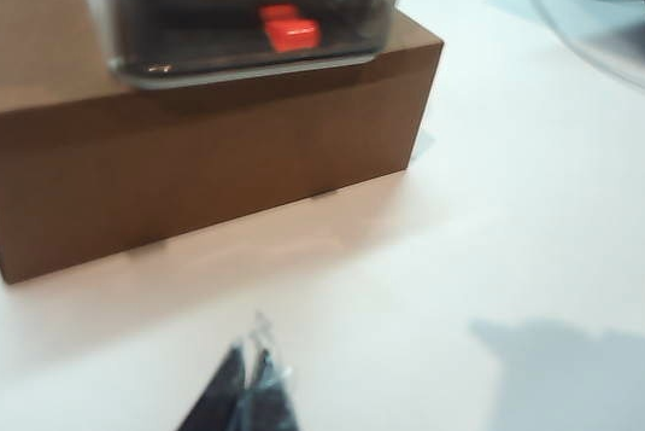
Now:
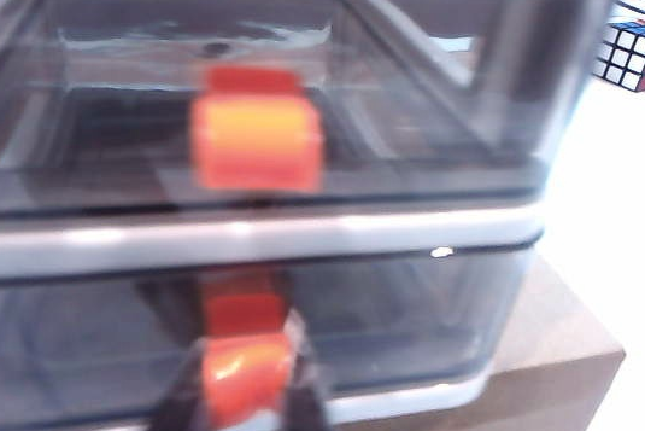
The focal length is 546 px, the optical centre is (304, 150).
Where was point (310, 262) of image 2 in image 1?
out of view
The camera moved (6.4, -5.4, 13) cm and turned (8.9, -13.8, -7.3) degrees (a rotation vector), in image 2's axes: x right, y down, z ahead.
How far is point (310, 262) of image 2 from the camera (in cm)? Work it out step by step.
Match in image 1: out of view, so can't triangulate
Depth by eye ≈ 10.6 cm
